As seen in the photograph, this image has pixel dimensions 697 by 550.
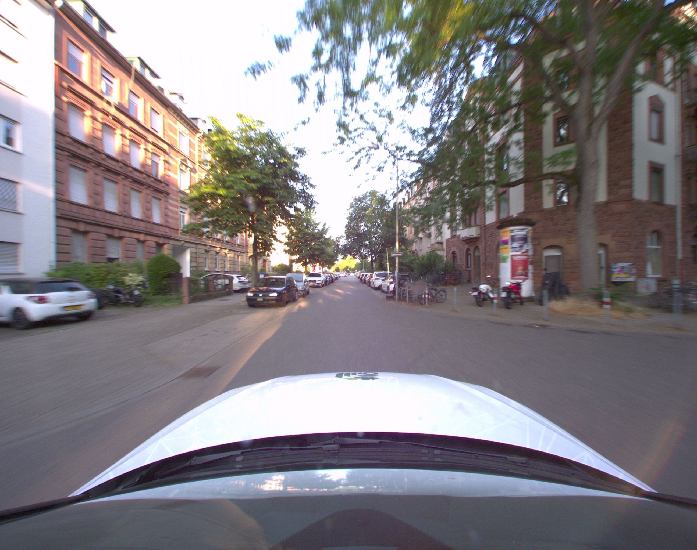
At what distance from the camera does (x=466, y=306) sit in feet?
38.2

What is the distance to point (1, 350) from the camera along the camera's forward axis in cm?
551

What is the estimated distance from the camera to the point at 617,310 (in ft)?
30.1

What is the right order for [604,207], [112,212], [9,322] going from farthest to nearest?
[112,212] → [604,207] → [9,322]

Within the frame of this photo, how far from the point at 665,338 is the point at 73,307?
16309 millimetres

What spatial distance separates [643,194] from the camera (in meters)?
15.1

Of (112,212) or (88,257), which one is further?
(112,212)

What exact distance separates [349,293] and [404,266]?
13.9 meters

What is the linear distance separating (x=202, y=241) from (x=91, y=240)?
11.3 metres

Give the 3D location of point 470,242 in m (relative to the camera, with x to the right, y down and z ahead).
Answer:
(11.17, -2.91, 24.93)

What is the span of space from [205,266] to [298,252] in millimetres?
9964

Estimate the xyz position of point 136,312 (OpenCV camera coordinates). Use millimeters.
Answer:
(-8908, 1592, 10696)

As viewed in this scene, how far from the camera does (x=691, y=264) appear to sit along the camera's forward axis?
16.9 meters

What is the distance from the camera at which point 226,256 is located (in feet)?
105

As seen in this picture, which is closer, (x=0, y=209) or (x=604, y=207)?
(x=0, y=209)

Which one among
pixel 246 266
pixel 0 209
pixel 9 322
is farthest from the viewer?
pixel 246 266

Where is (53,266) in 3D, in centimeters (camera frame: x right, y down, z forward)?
(-1523, -36, 1323)

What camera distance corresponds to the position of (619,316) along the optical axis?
8.77m

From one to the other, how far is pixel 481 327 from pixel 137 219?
22764 millimetres

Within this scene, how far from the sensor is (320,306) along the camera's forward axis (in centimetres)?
1240

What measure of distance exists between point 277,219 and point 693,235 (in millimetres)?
28001

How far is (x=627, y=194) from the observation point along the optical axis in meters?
14.6

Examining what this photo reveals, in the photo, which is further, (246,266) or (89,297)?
(246,266)
